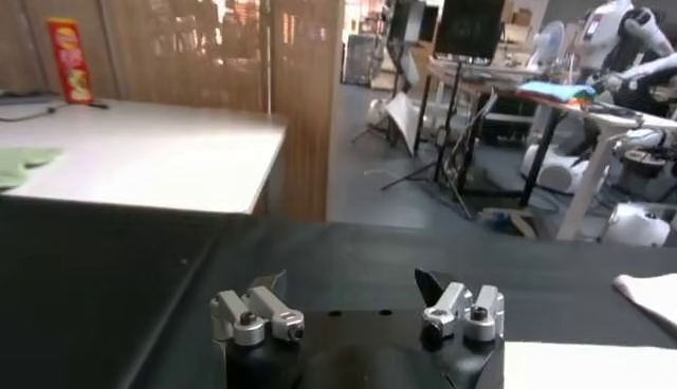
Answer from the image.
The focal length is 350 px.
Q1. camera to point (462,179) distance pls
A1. Approximately 2.25 metres.

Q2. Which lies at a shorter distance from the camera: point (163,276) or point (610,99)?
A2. Point (163,276).

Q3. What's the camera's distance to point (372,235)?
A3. Approximately 0.49 metres.

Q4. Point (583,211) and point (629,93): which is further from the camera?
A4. Point (629,93).

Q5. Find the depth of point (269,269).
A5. Approximately 0.41 metres.

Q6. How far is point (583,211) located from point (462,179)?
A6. Approximately 0.73 metres.

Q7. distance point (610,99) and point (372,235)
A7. Approximately 2.56 metres.

